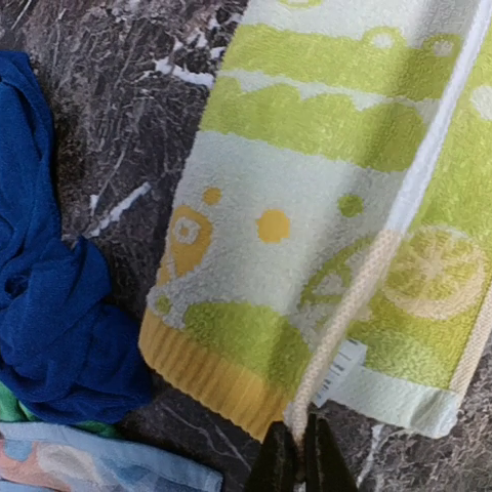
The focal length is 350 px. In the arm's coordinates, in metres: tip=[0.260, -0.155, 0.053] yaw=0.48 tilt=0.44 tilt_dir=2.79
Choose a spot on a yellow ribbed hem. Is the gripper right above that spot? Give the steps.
Yellow ribbed hem: pixel (233, 392)
Where the gripper would land: (322, 392)
Error right in the image ≈ -0.027 m
Error up in the image ≈ 0.004 m
Image right, in the arm's axes = (cos(yaw), sin(yaw)) = (cos(0.48), sin(0.48)) = (0.887, 0.462)
Image up, in the arm's axes = (-sin(yaw), cos(yaw)) = (-0.462, 0.887)
Move = error right · image right + error up · image up = -0.027 · (0.887, 0.462) + 0.004 · (-0.462, 0.887) = (-0.026, -0.009) m
Target = tip + move = (0.260, -0.155) + (-0.026, -0.009) = (0.234, -0.164) m
Distance to move = √((-0.026)² + (-0.009)²) = 0.028 m
Lined up (within 0.02 m)? 0.028 ≥ 0.02, so no
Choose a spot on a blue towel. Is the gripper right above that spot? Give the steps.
Blue towel: pixel (62, 347)
Where the gripper would land: (322, 392)
Error right in the image ≈ -0.127 m
Error up in the image ≈ 0.002 m
Image right, in the arm's axes = (cos(yaw), sin(yaw)) = (cos(0.48), sin(0.48)) = (0.887, 0.462)
Image up, in the arm's axes = (-sin(yaw), cos(yaw)) = (-0.462, 0.887)
Move = error right · image right + error up · image up = -0.127 · (0.887, 0.462) + 0.002 · (-0.462, 0.887) = (-0.114, -0.057) m
Target = tip + move = (0.260, -0.155) + (-0.114, -0.057) = (0.146, -0.212) m
Distance to move = √((-0.114)² + (-0.057)²) = 0.127 m
Lined up (within 0.02 m)? 0.127 ≥ 0.02, so no
